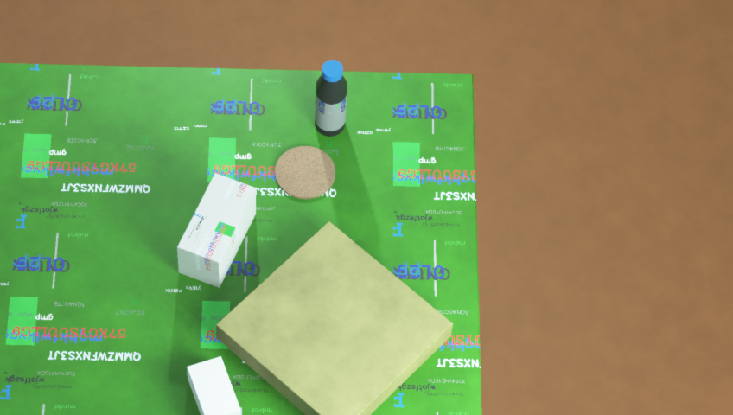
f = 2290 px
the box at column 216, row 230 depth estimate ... 3.24 m
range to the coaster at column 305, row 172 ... 3.38 m
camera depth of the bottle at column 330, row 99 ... 3.33 m
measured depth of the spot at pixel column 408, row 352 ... 3.20 m
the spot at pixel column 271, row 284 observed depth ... 3.24 m
